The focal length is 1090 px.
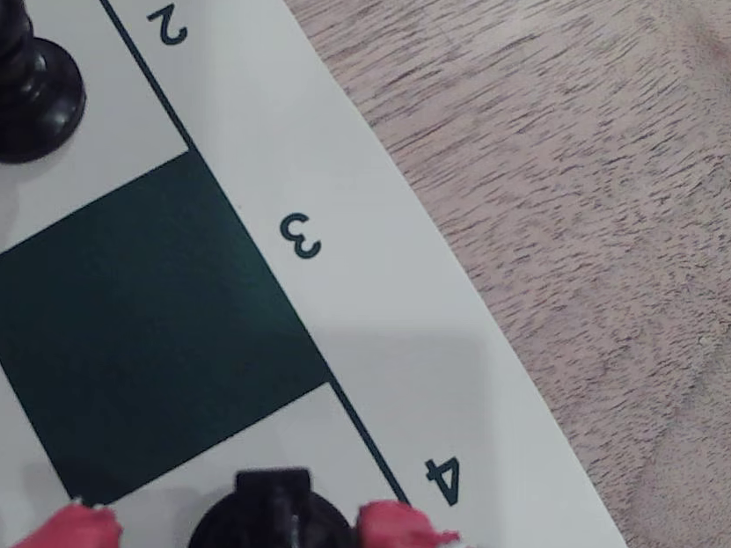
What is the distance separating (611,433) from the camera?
14.3 cm

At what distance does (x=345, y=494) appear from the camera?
0.136 m

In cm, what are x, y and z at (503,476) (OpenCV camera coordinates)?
(1.8, 2.6, 13.9)

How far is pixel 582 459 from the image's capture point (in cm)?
14.1

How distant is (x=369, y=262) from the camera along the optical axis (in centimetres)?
14.5

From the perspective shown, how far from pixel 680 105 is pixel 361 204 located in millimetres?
53

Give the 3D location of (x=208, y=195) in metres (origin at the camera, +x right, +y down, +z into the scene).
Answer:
(-0.021, -0.011, 0.146)

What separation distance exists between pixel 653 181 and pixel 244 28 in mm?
64

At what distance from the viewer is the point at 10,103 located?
13.8cm

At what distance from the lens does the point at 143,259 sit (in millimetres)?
143

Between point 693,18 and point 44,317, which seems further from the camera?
point 693,18

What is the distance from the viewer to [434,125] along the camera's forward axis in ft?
0.503

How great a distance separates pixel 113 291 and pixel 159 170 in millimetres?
18

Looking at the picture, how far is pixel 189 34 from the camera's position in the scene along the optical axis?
153mm

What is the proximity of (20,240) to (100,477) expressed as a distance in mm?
34

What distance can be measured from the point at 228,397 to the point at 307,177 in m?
0.032

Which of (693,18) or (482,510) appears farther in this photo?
(693,18)

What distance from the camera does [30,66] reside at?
0.135 meters

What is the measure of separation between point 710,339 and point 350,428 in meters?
0.053

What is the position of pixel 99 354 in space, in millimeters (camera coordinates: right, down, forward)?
(-35, 11, 139)
